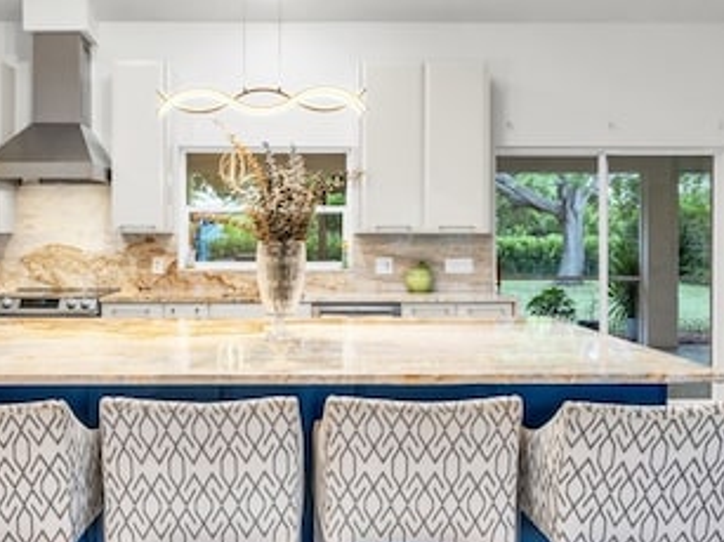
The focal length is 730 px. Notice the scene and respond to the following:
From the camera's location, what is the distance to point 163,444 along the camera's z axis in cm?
175

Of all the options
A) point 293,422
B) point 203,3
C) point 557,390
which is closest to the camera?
point 293,422

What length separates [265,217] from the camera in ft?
8.25

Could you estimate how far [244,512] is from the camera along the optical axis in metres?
1.79

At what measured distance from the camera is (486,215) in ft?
16.2

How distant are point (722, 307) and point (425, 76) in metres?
2.70

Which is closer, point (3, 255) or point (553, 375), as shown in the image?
point (553, 375)

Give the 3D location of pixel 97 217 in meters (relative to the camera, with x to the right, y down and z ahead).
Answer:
(-1.92, -0.39, 5.13)

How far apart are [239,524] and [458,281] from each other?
12.1 ft

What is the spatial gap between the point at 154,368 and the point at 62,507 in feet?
1.33

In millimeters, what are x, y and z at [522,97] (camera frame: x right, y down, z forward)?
(1127, -1239, 5269)

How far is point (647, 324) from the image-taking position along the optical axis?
18.2ft

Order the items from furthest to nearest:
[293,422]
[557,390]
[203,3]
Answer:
[203,3]
[557,390]
[293,422]

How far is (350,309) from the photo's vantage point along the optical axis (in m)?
4.74

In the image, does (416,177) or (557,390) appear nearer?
(557,390)

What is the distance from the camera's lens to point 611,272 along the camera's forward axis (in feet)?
18.0

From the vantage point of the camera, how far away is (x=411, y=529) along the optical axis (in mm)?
1844

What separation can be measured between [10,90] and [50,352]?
3390 mm

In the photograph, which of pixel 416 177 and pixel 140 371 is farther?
pixel 416 177

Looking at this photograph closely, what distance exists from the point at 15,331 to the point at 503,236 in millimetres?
3648

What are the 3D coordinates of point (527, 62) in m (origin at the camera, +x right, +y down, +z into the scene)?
(1.16, -1.49, 5.27)

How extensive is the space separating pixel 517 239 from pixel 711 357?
1647mm

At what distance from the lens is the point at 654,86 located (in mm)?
5345
